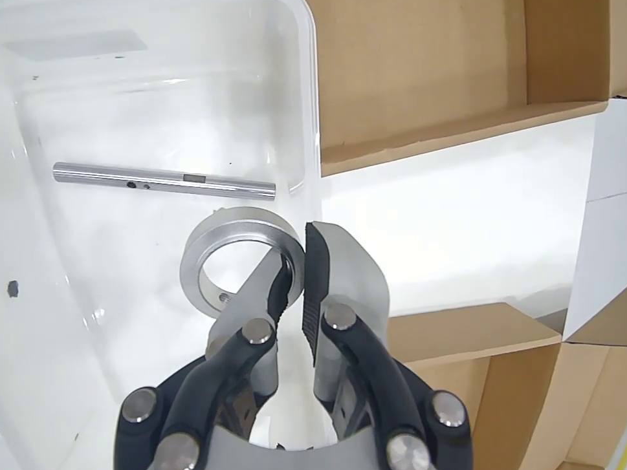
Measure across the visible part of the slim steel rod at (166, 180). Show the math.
Actual size ≈ 16.1 cm
Edges: (52, 171), (275, 190)
Size in pixels = √((275 − 52)² + (190 − 171)²) = 224 px
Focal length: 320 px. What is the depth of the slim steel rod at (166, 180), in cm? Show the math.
Depth = focal length × actual size / size in pixels = 320 × 16.1 / 224 = 23.0 cm
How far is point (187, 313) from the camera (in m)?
0.27
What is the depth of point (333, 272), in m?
0.10
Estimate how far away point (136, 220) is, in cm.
24.0
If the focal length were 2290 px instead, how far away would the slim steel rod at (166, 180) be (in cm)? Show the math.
Depth = focal length × actual size / size in pixels = 2290 × 16.1 / 224 = 164.6 cm
